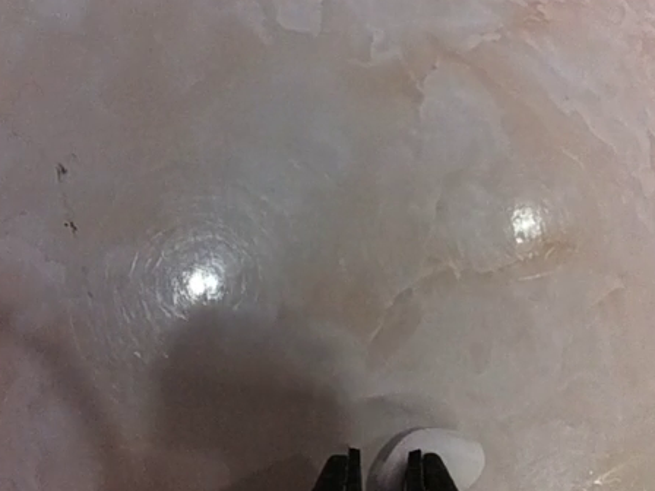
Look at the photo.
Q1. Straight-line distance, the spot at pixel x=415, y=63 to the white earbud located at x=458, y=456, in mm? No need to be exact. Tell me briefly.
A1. 98 mm or so.

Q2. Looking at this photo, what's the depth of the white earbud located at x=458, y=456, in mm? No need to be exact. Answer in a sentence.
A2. I'd say 109 mm.

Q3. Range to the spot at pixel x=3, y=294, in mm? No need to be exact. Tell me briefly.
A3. Depth: 97 mm.

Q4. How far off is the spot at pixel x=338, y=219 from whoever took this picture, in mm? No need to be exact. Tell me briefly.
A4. 115 mm.

